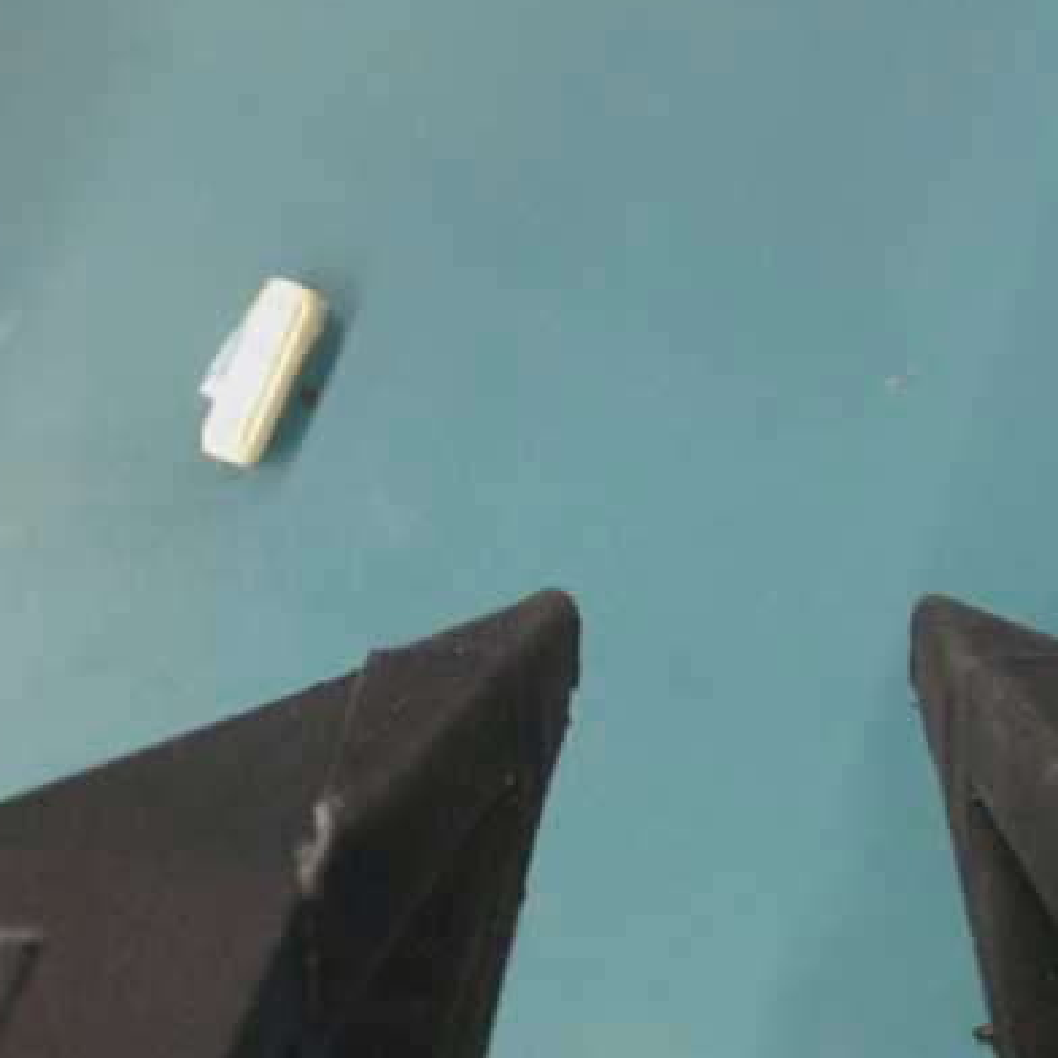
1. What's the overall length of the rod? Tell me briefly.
I'd say 25 millimeters.
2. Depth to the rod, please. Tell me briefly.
About 219 millimeters from the camera.
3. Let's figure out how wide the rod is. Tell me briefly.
Looks like 14 millimeters.
